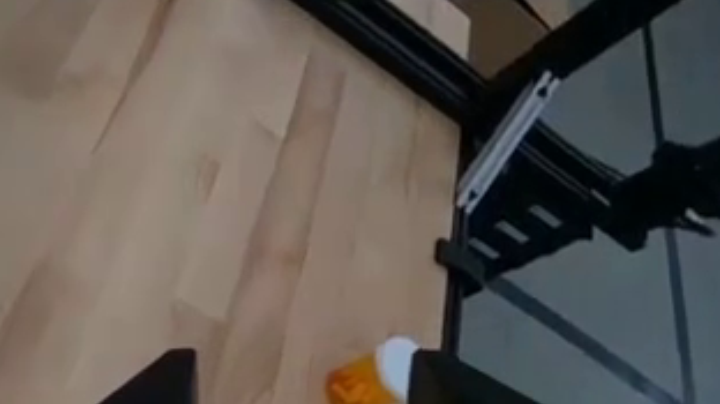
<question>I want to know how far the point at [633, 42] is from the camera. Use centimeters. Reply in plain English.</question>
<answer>361.8 centimeters or so.</answer>
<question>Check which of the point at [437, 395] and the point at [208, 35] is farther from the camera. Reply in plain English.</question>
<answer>That's the point at [208, 35].</answer>
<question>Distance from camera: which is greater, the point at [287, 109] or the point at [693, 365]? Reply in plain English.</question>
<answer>That's the point at [693, 365].</answer>
